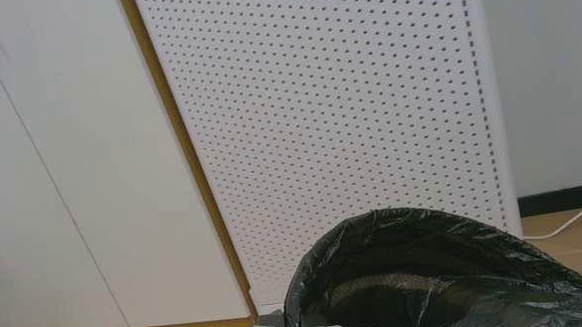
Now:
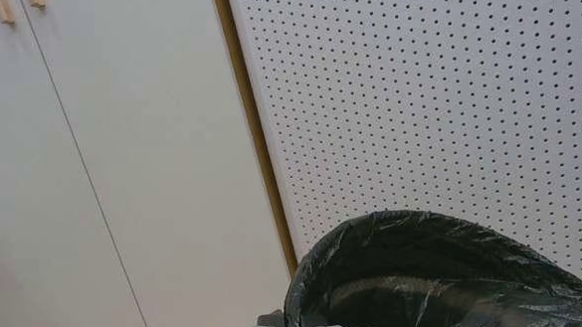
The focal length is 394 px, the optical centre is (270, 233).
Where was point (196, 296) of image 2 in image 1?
[154, 280]
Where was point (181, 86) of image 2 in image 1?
[113, 99]
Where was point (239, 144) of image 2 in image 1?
[167, 146]
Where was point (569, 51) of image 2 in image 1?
[416, 48]
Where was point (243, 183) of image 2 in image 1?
[175, 179]
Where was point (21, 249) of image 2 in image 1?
[9, 248]
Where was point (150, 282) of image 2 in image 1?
[116, 270]
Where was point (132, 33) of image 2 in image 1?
[67, 55]
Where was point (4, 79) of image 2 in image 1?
out of view
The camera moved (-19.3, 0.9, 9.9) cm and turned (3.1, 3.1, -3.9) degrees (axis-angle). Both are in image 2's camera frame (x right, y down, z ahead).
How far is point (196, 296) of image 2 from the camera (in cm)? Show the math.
In image 1: (154, 280)
Lens distortion: small
With the camera's turn undone = (154, 280) rotated by (-3.1, -3.1, 3.9) degrees = (126, 294)
Shift in x = 126 - 196 = -70 px
Pixels from centre = 126 - 270 = -144 px
Depth = (focal length · move right - pixels from centre · move ahead) / shift = (394 · (-19.3) - (-144) · 9.9) / (-70) = (-7604.2 - (-1425.6)) / (-70) = -6178.6 / (-70) = 88.3 cm
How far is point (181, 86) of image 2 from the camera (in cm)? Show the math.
In image 1: (113, 99)
Lens distortion: small
With the camera's turn undone = (113, 99) rotated by (-3.1, -3.1, 3.9) degrees = (100, 109)
Shift in x = 100 - 181 = -81 px
Pixels from centre = 100 - 270 = -170 px
Depth = (focal length · move right - pixels from centre · move ahead) / shift = (394 · (-19.3) - (-170) · 9.9) / (-81) = (-7604.2 - (-1683)) / (-81) = -5921.2 / (-81) = 73.1 cm
